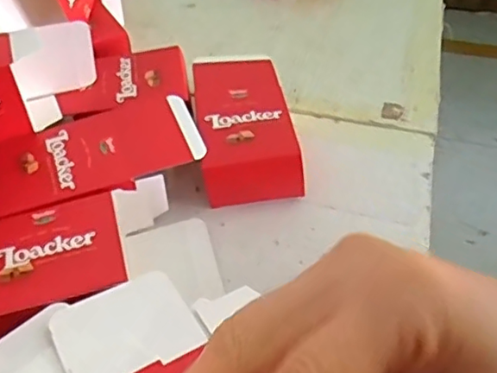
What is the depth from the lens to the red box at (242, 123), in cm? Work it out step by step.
Edge pixels: (237, 58), (255, 202)
Actual size parallel to the image plane ≈ 13.3 cm
Size in pixels = √((255 − 237)² + (202 − 58)²) = 145 px
Focal length ≈ 580 px
Depth = focal length × actual size / size in pixels = 580 × 13.3 / 145 = 53.2 cm
